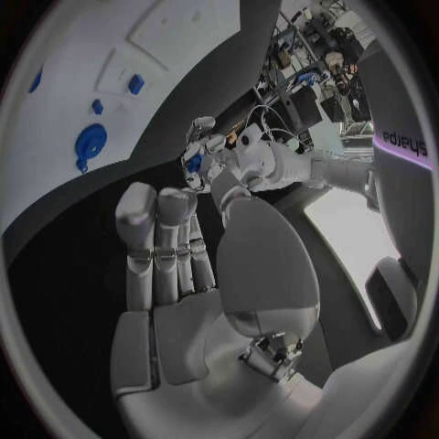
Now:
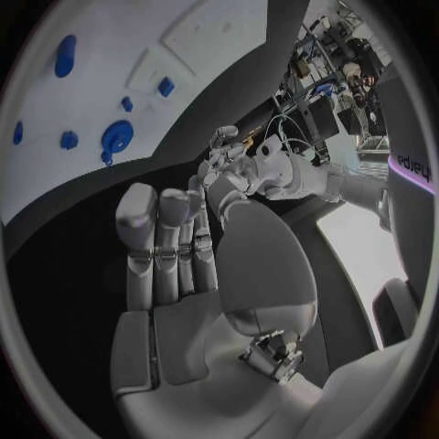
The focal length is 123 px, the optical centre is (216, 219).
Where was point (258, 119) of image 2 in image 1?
[240, 112]
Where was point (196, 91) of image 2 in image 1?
[169, 86]
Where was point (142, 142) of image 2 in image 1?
[116, 144]
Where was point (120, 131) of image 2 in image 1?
[92, 135]
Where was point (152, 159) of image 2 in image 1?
[129, 161]
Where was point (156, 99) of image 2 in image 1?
[127, 98]
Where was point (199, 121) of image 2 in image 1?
[177, 117]
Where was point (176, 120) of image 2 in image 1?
[151, 118]
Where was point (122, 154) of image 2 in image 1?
[97, 159]
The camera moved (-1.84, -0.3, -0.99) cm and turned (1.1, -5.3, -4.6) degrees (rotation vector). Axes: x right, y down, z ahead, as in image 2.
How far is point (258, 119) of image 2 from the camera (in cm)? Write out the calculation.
Same point in image 1: (240, 112)
Lens distortion: too large to triangulate
Depth ~ 120.3 cm
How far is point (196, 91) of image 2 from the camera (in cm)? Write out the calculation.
Same point in image 1: (169, 86)
Lens distortion: too large to triangulate
Depth ~ 21.5 cm
